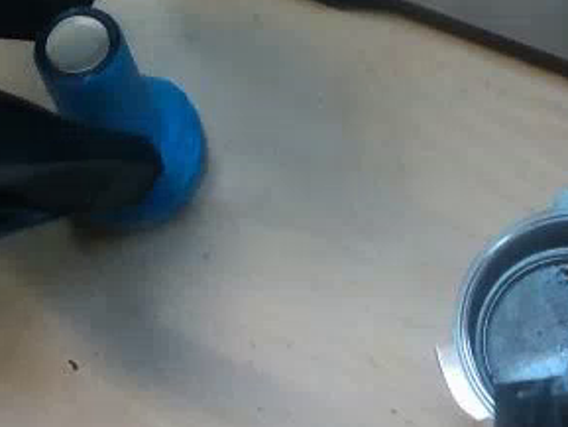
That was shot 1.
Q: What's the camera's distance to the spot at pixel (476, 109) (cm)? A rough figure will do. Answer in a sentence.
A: The camera sees the spot at pixel (476, 109) at a depth of 38 cm.
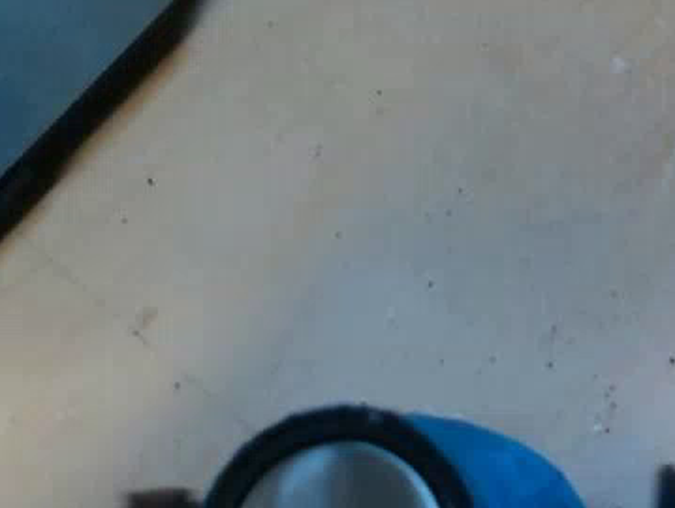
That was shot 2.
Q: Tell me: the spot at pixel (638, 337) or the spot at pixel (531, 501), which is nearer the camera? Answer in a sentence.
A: Looking at the spot at pixel (638, 337) and the spot at pixel (531, 501), the camera sits closer to the spot at pixel (531, 501).
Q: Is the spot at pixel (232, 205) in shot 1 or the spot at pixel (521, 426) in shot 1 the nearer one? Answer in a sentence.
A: The spot at pixel (232, 205) in shot 1 and the spot at pixel (521, 426) in shot 1 differ in depth, and the closer of them is the spot at pixel (521, 426) in shot 1.
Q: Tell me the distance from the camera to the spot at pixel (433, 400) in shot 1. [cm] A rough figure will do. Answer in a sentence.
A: The distance between the lens and the spot at pixel (433, 400) in shot 1 is 35 cm.
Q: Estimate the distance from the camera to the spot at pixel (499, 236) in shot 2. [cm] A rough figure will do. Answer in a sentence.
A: In camera coordinates, the spot at pixel (499, 236) in shot 2 has a depth of 17 cm.
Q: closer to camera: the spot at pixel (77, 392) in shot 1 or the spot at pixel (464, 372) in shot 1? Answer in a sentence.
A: Of the spot at pixel (77, 392) in shot 1 and the spot at pixel (464, 372) in shot 1, the lower depth value goes to the spot at pixel (464, 372) in shot 1.
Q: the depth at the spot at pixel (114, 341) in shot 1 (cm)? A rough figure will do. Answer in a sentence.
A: As far as I can tell, the spot at pixel (114, 341) in shot 1 is 36 cm from the camera.
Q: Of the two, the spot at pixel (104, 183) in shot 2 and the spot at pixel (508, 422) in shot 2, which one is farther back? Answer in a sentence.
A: For the spot at pixel (104, 183) in shot 2 versus the spot at pixel (508, 422) in shot 2, the deeper object is the spot at pixel (104, 183) in shot 2.
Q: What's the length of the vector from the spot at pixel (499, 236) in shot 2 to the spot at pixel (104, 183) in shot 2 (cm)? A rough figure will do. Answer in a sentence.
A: Going straight from the spot at pixel (499, 236) in shot 2 to the spot at pixel (104, 183) in shot 2 covers 6 cm.
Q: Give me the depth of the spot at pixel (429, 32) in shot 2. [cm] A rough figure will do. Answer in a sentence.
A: The spot at pixel (429, 32) in shot 2 lies at roughly 19 cm from the camera.
